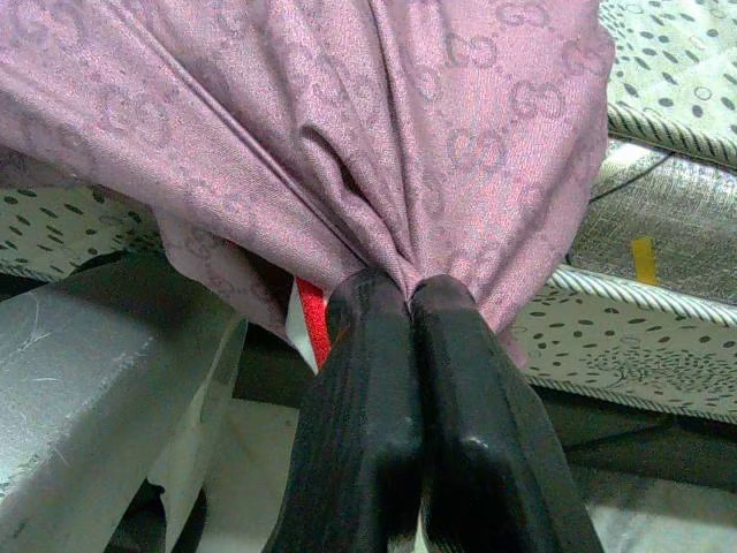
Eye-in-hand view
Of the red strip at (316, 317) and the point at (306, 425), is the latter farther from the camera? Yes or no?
no
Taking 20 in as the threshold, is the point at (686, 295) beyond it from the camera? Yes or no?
no
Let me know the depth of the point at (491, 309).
4.6 in
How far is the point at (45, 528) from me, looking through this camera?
4.1 in
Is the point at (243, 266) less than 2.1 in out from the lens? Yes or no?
no
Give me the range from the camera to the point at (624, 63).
8.3 in
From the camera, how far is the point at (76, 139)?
4.2 in
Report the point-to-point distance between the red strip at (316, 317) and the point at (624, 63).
7.7 in
